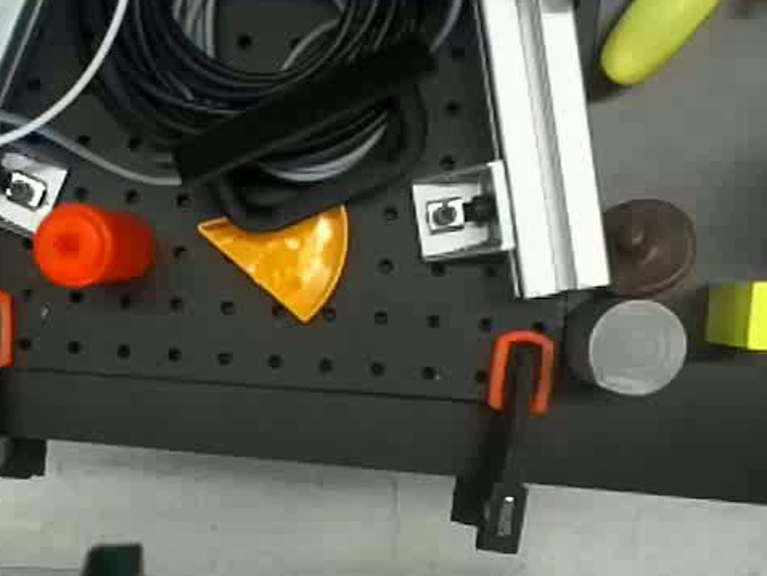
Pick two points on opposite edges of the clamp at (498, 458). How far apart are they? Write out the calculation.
True size: about 10.8 cm
Edges: (480, 549), (525, 332)
Apparent size = sqrt((525 - 480)^2 + (549 - 332)^2) = 222 px
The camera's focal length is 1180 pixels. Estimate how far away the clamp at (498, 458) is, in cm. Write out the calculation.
Distance from the camera = focal length * true size / apparent size = 1180 * 10.8 / 222 = 57.4 cm
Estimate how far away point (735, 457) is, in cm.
59.3
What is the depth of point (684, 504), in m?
1.337
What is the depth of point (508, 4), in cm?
51.4
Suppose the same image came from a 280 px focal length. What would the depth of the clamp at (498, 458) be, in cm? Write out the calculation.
Distance from the camera = focal length * true size / apparent size = 280 * 10.8 / 222 = 13.6 cm
